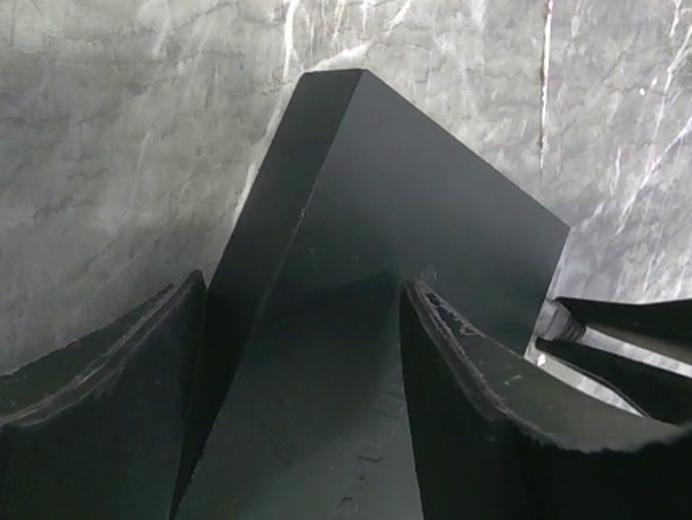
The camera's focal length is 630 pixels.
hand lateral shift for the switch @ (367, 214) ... Right: 1.6 centimetres.
